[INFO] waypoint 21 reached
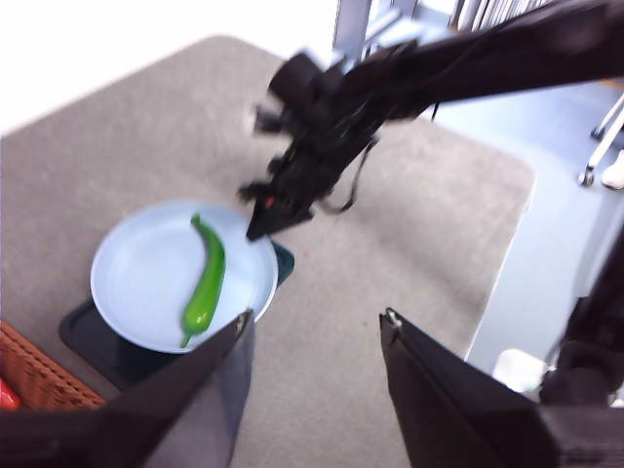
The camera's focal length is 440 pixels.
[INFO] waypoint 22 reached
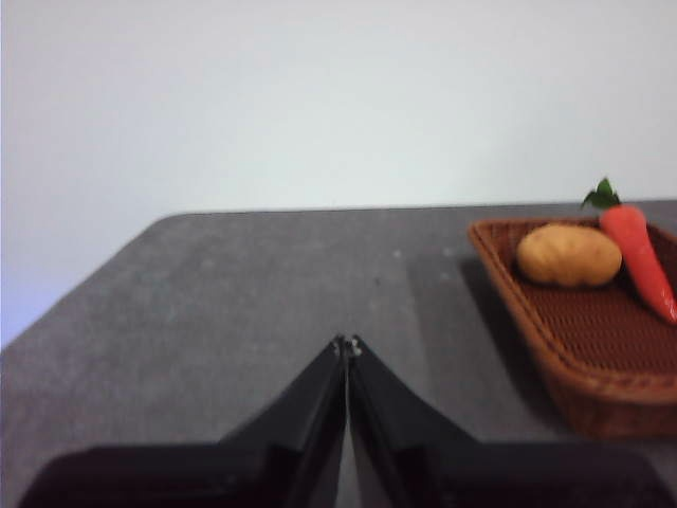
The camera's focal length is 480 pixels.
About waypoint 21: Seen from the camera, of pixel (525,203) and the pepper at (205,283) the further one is pixel (525,203).
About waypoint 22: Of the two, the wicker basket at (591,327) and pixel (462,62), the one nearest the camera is the wicker basket at (591,327).
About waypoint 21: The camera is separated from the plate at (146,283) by 56.8 cm.
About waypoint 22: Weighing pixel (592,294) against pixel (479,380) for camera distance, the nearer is pixel (479,380).
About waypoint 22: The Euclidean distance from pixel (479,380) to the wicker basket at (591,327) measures 12.0 cm.
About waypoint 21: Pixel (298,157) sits 48.3 cm from the camera.
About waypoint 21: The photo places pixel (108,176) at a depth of 69.5 cm.
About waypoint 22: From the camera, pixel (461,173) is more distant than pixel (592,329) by 35.4 cm.
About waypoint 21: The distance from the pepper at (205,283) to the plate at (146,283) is 7.6 cm.
